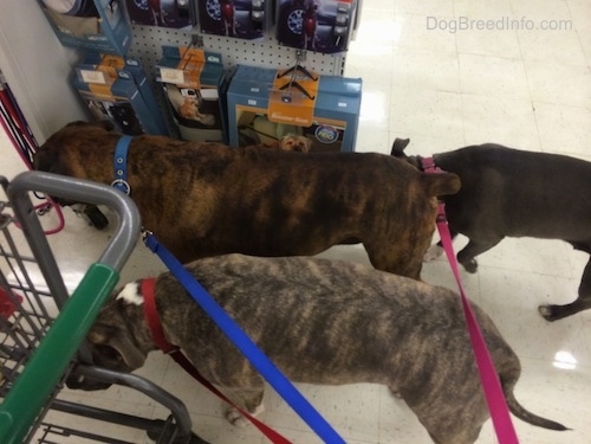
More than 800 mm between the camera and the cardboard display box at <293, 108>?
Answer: yes
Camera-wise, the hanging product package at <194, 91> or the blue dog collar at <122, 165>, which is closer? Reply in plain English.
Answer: The nearer to the camera, of the hanging product package at <194, 91> and the blue dog collar at <122, 165>, is the blue dog collar.
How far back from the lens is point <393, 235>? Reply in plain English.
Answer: Point <393, 235> appears at a camera distance of 160.6 cm.
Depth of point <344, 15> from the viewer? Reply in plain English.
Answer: From the viewpoint of this photo, point <344, 15> is 174.1 cm away.
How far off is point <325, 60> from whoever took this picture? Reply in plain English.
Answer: Point <325, 60> sits 191.0 cm from the camera.
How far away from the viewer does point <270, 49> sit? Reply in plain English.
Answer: The distance between the lens and point <270, 49> is 191.0 cm.
